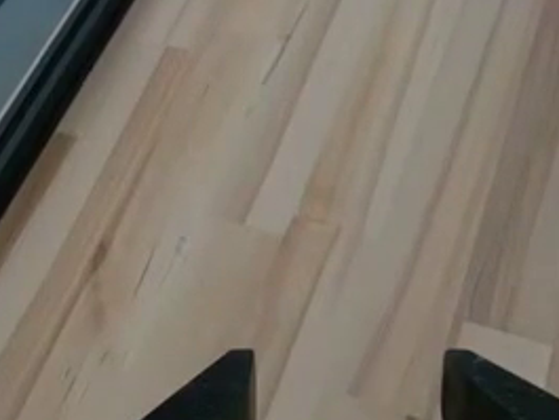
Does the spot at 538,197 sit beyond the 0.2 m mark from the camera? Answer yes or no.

yes

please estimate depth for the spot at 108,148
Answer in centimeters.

39.6 cm

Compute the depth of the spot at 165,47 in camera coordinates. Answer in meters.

0.431 m

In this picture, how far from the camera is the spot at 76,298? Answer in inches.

13.8 in

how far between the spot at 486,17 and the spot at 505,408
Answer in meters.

0.367 m

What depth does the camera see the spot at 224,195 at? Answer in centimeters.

36.9 cm

